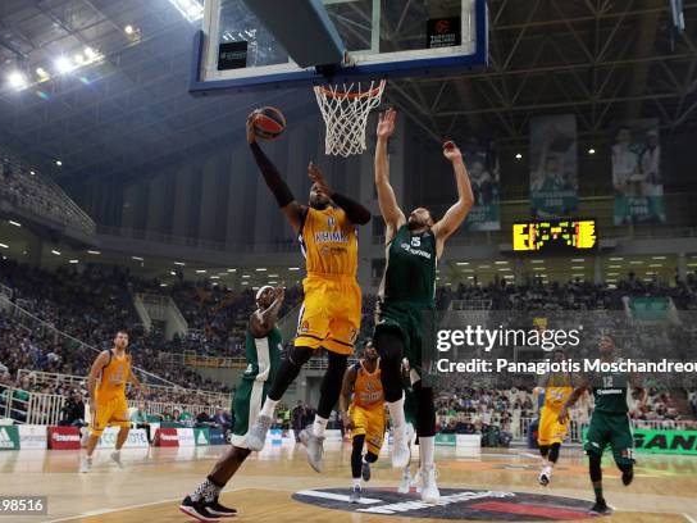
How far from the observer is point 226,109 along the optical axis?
119 feet

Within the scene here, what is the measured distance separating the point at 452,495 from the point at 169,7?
22.7m

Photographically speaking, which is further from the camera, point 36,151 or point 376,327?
point 36,151

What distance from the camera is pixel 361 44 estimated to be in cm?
906

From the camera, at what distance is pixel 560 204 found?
109ft

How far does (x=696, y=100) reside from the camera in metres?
35.7

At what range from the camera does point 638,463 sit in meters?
16.7

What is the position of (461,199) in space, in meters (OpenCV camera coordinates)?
(0.93, -0.51, 5.52)

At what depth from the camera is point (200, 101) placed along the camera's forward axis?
34248 mm

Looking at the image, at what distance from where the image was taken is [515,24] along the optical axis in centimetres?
2701

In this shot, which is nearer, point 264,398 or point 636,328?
point 264,398

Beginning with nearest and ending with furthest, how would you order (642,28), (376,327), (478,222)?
(376,327), (642,28), (478,222)

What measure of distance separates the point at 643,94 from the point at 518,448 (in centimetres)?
2034

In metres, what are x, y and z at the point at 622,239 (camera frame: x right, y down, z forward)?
(14.46, -1.19, 35.60)

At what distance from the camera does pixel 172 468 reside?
11.4m

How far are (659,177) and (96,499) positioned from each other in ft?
106

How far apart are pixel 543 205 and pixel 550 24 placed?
8728 mm

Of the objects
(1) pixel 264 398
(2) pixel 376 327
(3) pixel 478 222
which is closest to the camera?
(2) pixel 376 327

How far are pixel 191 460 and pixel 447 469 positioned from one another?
5166 mm

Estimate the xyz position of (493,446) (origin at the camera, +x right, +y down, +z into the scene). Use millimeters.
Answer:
(5218, 6643, 24183)

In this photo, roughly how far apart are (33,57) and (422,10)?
2128cm

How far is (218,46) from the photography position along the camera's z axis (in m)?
9.08
